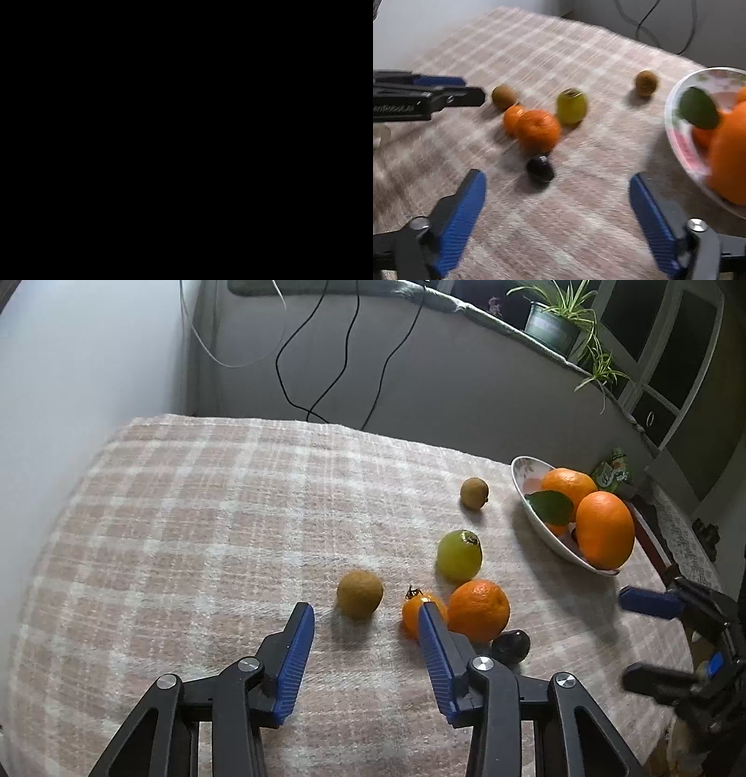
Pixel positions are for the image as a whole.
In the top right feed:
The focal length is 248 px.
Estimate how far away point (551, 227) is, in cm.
17.2
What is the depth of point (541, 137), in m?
0.20
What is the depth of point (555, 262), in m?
0.15
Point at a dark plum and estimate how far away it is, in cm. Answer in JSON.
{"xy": [539, 169], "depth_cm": 19.1}
